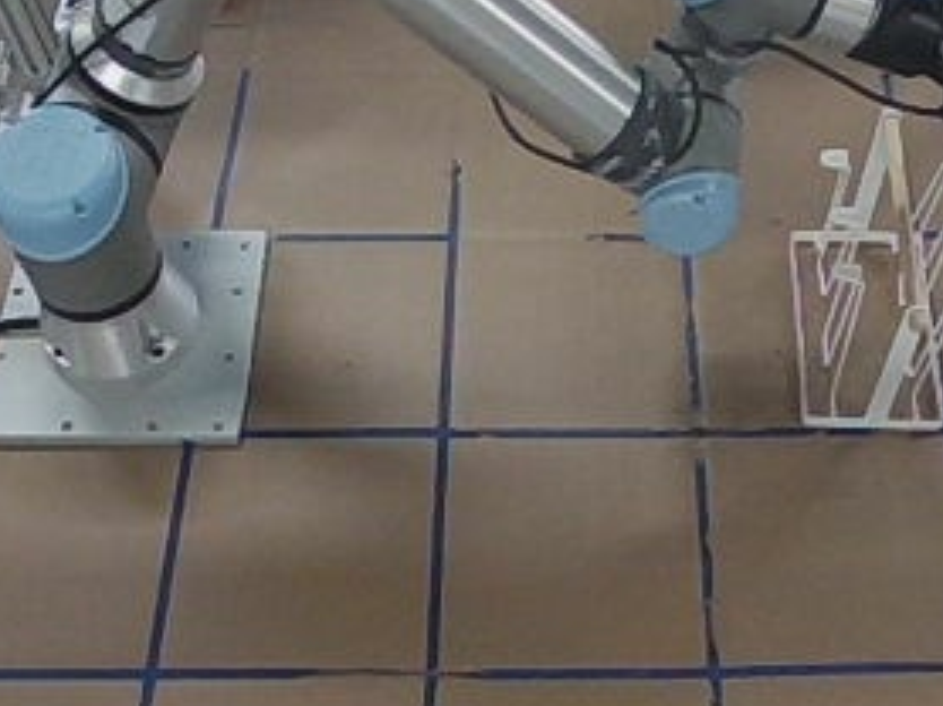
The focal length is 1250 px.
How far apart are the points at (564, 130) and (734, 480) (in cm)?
38.4
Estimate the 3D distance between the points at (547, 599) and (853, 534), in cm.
28.0
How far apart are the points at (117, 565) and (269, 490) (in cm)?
14.8
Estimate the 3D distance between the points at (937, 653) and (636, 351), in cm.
40.3
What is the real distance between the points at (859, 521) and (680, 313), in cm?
28.1
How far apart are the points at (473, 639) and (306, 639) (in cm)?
14.4
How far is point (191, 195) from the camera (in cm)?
132.8
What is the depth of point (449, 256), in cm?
128.9
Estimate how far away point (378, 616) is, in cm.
108.9
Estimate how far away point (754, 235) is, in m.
1.298
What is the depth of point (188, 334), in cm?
120.4
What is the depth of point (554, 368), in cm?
121.9
